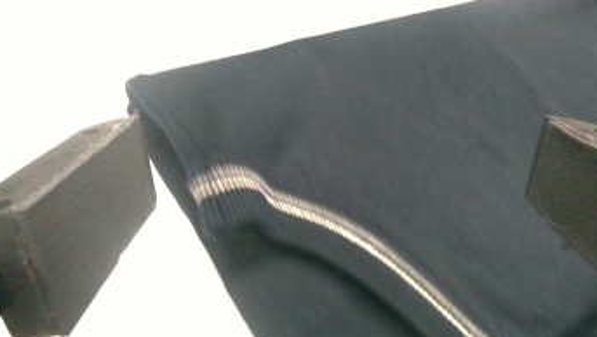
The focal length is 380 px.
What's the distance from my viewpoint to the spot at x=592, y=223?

6.8 cm

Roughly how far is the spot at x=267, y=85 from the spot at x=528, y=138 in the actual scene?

17.5 cm

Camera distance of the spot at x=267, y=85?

23.0 cm

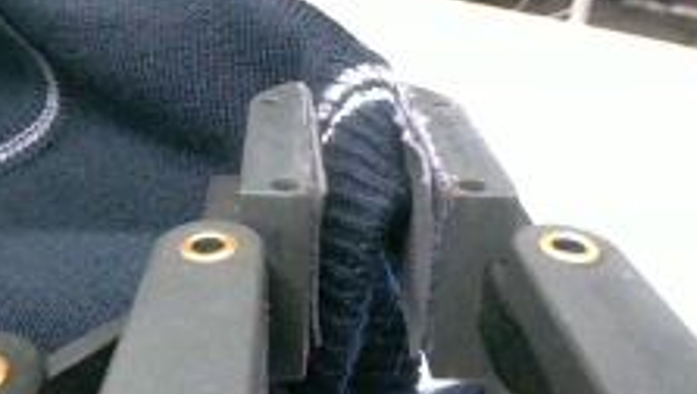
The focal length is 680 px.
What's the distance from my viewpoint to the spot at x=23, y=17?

16.0 cm

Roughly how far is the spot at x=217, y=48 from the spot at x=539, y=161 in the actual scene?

23.3 cm

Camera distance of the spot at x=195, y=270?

7.0 cm

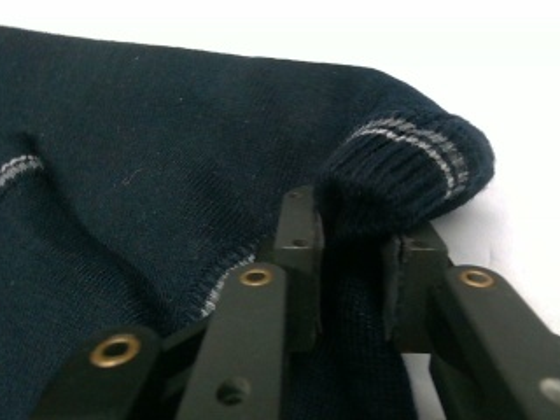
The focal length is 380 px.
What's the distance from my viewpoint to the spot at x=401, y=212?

8.6 cm

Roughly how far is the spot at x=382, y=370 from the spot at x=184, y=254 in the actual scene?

6.8 cm

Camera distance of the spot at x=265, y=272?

7.4 cm

